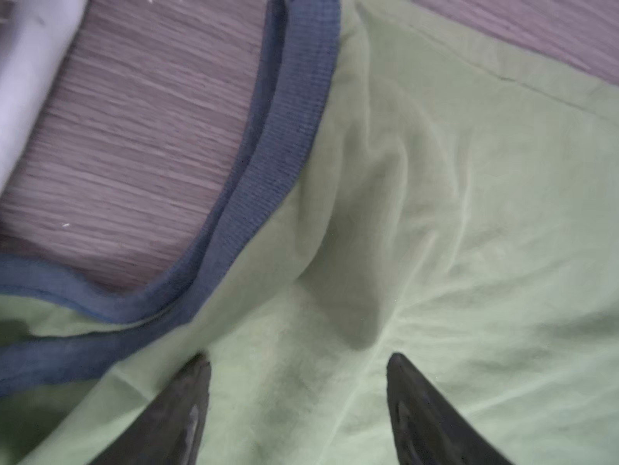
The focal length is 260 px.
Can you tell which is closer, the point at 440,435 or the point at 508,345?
the point at 440,435

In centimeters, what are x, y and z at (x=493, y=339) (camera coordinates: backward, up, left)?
(-13.4, -4.8, -8.8)

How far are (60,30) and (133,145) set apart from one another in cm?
3.7

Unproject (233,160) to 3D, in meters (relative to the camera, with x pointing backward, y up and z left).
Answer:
(-0.102, 0.027, 0.031)

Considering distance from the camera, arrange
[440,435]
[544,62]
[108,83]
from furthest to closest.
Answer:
[544,62] → [108,83] → [440,435]

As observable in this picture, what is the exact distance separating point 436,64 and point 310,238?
83 millimetres

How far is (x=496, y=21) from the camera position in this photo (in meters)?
0.113

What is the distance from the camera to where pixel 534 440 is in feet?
0.510

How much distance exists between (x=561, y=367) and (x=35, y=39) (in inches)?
10.04

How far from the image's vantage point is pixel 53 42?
75mm

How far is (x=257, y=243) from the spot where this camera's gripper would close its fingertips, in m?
0.047

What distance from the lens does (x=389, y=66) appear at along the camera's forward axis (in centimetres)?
10.5

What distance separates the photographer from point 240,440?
0.382ft

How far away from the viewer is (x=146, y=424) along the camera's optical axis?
6.2cm

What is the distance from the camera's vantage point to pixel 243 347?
111mm

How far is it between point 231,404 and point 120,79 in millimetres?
129

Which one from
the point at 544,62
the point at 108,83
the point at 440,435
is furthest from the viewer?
the point at 544,62

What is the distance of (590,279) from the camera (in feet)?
0.456

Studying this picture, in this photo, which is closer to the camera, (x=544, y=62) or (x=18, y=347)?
(x=18, y=347)

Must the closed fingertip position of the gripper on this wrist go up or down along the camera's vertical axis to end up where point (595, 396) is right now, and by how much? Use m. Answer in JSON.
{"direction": "down", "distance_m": 0.035}

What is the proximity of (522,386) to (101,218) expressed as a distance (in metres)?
0.210

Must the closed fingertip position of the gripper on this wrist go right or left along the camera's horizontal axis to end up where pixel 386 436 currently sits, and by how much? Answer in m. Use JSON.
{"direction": "right", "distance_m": 0.046}

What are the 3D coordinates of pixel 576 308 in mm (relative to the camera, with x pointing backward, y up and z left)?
(-141, -35, -133)

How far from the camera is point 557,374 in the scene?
0.146 metres

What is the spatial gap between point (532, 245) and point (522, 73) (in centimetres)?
7.1

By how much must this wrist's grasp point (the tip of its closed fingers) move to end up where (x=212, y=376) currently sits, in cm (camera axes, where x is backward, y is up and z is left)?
(-1.3, -0.8, 3.3)
